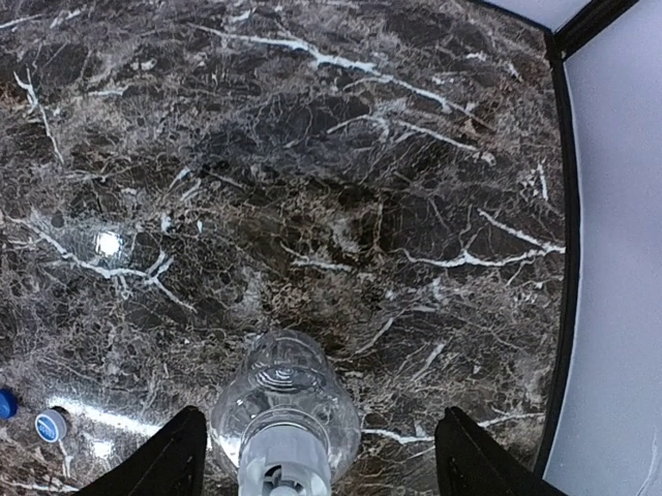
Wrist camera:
The bottle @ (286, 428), as compared with the white cap @ (49, 423), is found further to the right in the image.
the depth move for the bottle to reach the white cap @ (49, 423), relative to the camera, is farther
